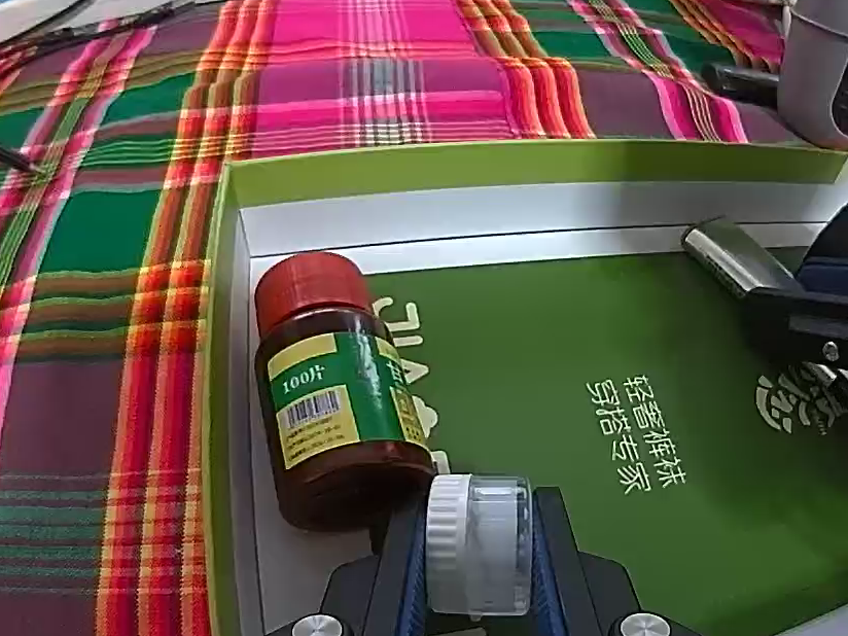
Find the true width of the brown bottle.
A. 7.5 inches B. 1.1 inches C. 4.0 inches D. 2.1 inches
B

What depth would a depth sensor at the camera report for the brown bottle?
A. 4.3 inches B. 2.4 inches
A

